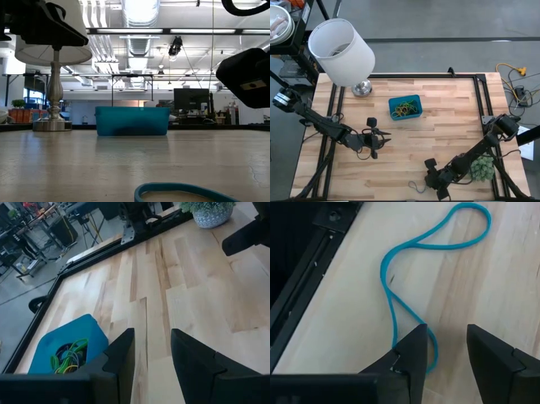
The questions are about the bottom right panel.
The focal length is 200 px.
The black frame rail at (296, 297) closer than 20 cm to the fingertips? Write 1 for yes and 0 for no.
1
